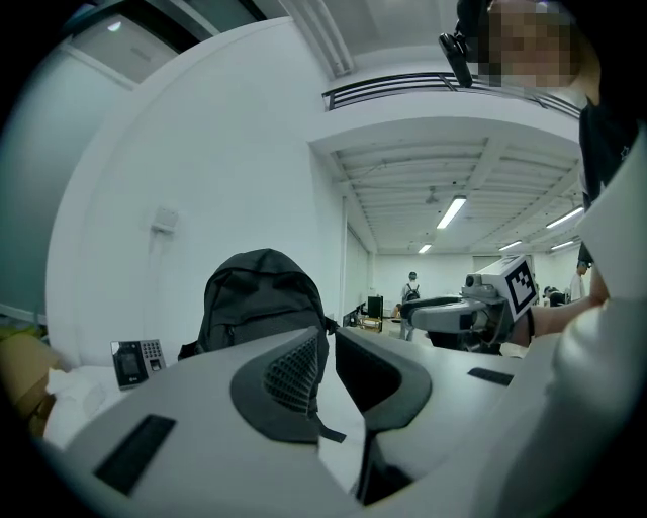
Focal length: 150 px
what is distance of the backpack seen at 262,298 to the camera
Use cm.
28.9 cm
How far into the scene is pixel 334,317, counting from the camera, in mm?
1970 mm
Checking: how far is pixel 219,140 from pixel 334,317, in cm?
207.6 cm
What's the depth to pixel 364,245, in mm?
4641 mm
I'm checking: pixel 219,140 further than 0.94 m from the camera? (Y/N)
N
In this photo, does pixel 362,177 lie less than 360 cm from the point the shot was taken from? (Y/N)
Y
